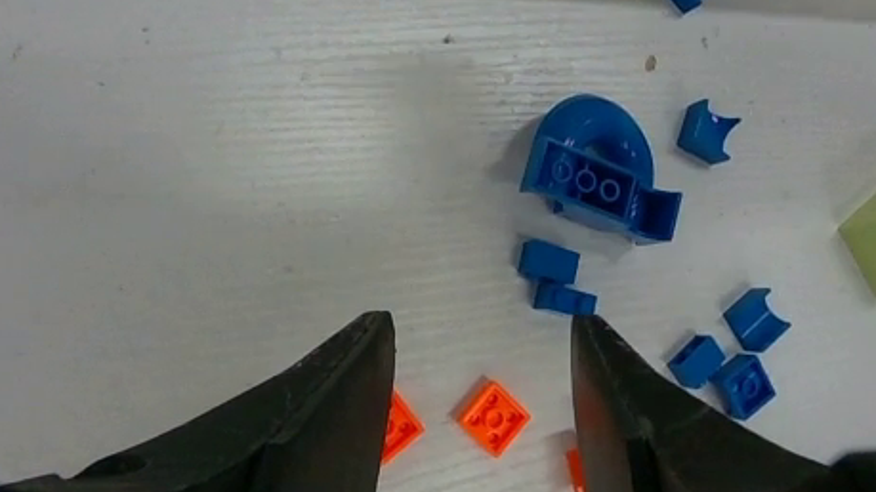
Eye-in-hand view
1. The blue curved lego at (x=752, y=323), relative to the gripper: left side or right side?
I'd say right.
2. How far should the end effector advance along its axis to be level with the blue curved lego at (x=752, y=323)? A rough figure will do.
It's 0.06 m.
